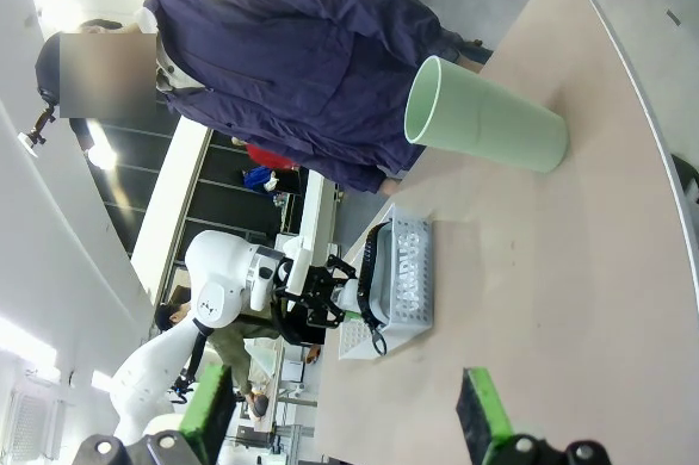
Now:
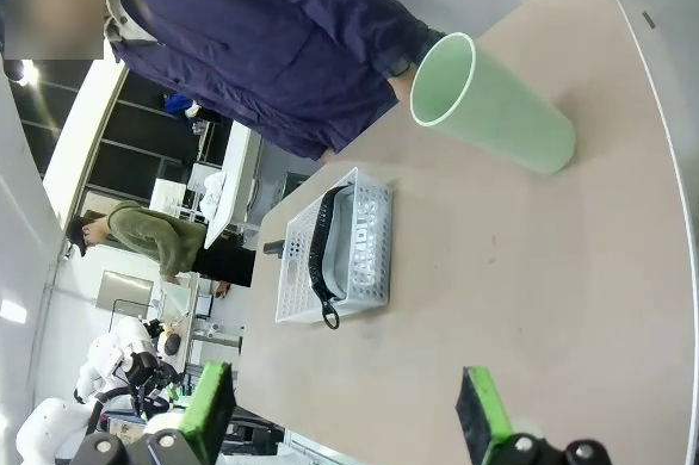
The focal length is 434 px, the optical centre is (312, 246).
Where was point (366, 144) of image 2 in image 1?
[410, 185]
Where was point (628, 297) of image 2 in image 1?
[629, 269]
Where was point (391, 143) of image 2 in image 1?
[429, 179]
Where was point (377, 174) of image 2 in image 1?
[419, 208]
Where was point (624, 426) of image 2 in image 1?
[642, 400]
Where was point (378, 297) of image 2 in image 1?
[422, 320]
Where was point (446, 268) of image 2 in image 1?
[477, 282]
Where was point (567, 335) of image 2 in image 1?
[580, 320]
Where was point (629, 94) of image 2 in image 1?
[605, 77]
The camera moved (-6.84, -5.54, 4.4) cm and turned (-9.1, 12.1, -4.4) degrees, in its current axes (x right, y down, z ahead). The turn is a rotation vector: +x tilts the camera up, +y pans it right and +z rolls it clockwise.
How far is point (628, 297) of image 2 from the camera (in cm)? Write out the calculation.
Match in image 1: (629, 269)
Lens distortion: too large to triangulate
Depth ≈ 28.8 cm
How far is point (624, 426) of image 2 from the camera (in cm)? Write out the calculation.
Match in image 1: (642, 400)
Lens distortion: too large to triangulate
Depth ≈ 26.3 cm
